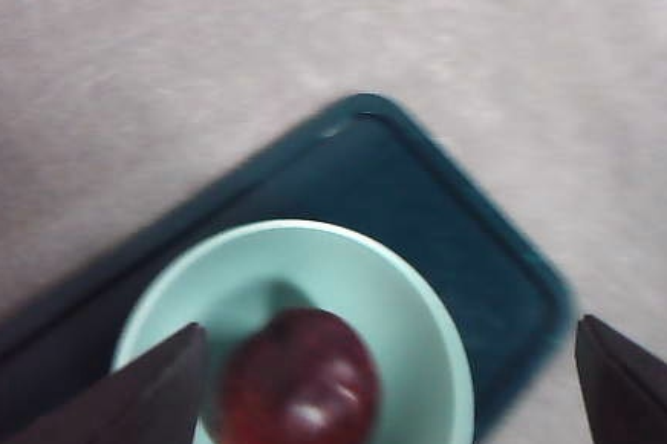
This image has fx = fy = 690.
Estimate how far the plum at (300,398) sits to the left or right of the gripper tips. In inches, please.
Just about 1.4 in left.
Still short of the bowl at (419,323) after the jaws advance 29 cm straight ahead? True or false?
False
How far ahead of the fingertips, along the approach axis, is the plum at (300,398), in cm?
10.1 cm or so.
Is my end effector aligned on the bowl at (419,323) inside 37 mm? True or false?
False
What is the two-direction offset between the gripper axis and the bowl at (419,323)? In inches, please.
Move the gripper 0.4 in right and 3.2 in down.
